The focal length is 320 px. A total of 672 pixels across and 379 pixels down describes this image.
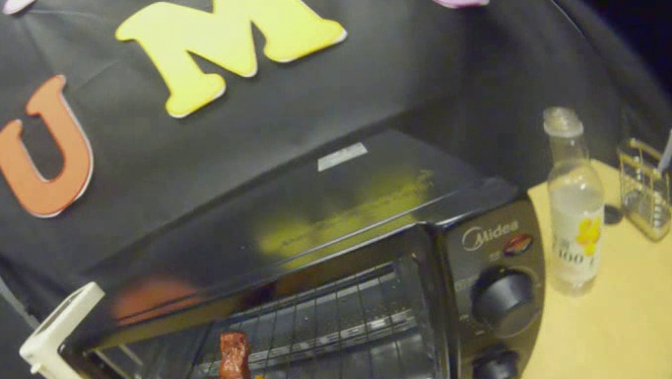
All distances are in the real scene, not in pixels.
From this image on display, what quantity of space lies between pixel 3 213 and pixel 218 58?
0.685m

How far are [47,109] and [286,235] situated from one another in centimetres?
65.7

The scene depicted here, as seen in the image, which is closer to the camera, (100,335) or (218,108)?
(100,335)

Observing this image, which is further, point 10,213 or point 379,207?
point 10,213

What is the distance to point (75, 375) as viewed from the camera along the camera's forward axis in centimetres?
29.6

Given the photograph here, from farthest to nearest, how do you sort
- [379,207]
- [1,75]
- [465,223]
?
[1,75] → [379,207] → [465,223]

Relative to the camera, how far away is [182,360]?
0.260 metres

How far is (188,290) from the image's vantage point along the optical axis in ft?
0.574

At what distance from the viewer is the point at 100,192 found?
508 millimetres

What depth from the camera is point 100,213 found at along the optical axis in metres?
0.515

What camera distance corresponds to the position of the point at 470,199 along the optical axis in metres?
0.158

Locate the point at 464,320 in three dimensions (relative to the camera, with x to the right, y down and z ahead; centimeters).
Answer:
(7.9, 7.5, 15.8)

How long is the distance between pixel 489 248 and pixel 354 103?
17.45 inches

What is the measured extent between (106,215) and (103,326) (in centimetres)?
46.8

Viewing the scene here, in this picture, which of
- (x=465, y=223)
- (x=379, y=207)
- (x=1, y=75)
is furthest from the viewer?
(x=1, y=75)

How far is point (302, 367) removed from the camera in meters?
0.268

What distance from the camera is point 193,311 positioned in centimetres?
15.0

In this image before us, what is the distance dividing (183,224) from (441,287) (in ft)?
1.706

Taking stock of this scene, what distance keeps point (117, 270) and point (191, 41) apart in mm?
565

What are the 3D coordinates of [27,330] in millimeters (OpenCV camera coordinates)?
(-818, 397, 465)

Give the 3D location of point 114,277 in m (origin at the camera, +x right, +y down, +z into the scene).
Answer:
(-0.473, 0.204, 0.538)

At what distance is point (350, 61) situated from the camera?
1.731ft

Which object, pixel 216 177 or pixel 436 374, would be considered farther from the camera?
pixel 216 177
